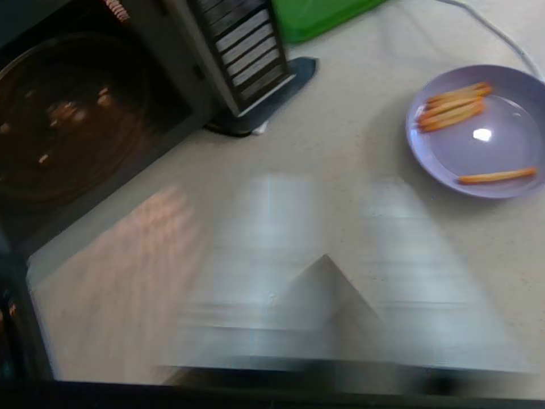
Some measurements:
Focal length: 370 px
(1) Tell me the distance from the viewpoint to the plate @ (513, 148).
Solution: 462 millimeters
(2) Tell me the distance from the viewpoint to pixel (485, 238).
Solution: 424 millimeters
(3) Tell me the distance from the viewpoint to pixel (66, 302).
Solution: 516 millimeters
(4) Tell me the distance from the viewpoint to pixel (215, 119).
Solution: 540 millimeters
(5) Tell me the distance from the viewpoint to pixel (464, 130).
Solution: 488 millimeters
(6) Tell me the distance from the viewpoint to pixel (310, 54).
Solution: 584 millimeters
